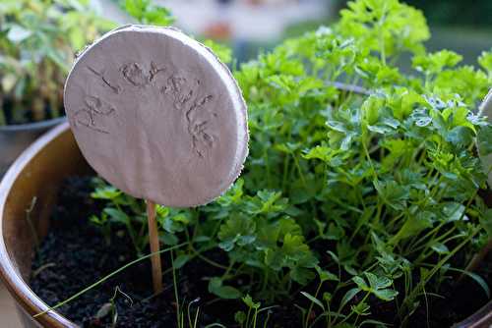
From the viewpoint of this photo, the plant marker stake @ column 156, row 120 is 326 millimeters away.
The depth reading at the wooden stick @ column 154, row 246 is 361 millimeters.
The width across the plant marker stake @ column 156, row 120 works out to 70 millimeters.
